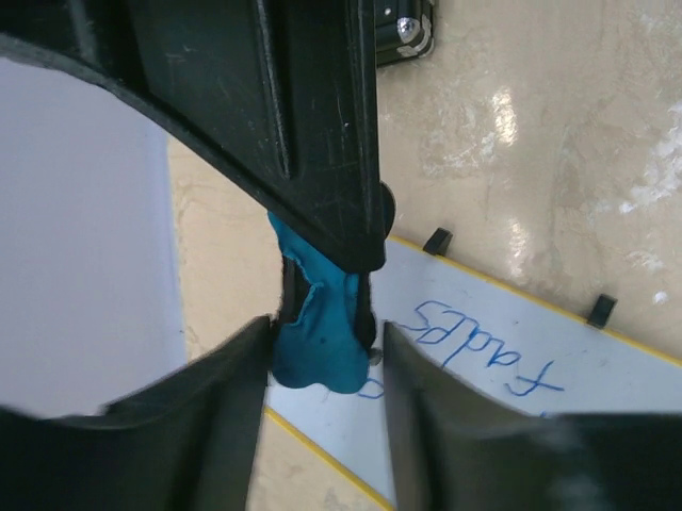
Relative to the end effector, the black case near 403,21 falls on the right.
Depth-wise, along the approach, the black case near 403,21 lies in front of the fingers by 32 cm.
